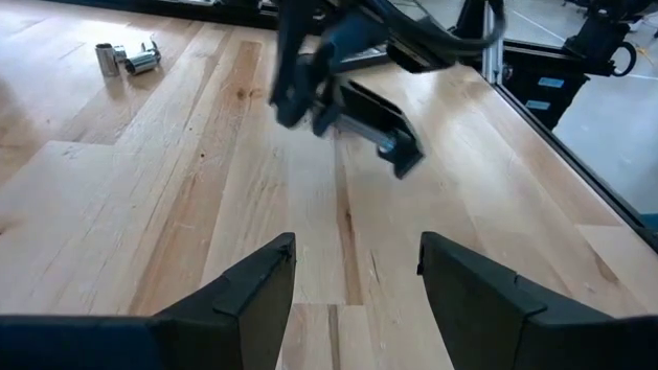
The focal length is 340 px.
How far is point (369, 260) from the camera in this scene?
0.20 meters

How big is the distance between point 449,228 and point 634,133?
2.93 meters

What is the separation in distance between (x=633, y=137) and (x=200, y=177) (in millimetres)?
2961

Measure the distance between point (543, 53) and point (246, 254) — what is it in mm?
612

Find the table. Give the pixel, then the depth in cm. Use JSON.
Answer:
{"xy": [355, 280], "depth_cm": 19.2}

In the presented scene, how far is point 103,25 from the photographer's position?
16.85 inches

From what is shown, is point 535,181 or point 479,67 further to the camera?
point 479,67

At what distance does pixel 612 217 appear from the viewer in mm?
273

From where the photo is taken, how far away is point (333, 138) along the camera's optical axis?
0.997 ft

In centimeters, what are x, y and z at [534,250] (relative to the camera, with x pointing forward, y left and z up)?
(23.1, -14.2, -4.5)

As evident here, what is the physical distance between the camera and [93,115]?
27.7 cm

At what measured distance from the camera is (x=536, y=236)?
243 millimetres

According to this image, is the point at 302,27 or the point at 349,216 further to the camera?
the point at 349,216

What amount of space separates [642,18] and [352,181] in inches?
23.99

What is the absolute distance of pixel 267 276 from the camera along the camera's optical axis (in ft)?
0.24

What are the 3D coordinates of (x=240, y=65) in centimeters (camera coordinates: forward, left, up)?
(39.4, 10.3, 13.9)

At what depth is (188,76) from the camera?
35.4 centimetres

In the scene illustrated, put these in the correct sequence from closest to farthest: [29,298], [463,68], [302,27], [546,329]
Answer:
[546,329], [29,298], [302,27], [463,68]
